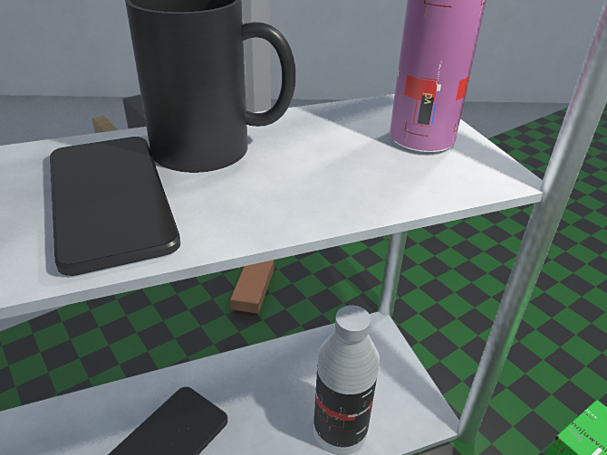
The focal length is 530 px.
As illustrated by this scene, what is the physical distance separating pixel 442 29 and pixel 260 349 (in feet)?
1.402

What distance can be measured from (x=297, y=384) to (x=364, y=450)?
104mm

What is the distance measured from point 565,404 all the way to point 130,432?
476 mm

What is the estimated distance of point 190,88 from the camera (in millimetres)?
345

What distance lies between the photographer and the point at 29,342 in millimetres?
652

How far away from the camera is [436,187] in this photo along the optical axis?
1.232 feet

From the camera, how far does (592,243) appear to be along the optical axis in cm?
83.3

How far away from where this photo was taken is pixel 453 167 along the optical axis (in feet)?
1.306

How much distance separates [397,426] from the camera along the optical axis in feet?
1.851

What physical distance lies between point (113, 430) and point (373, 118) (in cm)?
41.0

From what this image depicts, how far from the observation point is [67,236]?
30.9 cm

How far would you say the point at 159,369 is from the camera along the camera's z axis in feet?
2.018

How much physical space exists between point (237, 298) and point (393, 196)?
37.6 centimetres

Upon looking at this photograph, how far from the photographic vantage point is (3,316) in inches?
10.93

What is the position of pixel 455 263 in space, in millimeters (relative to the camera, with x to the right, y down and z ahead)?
(225, 54, 787)

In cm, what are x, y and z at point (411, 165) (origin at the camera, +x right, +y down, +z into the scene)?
(8.2, -4.7, 40.0)

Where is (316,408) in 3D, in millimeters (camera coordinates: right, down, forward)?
(13, 177, 522)
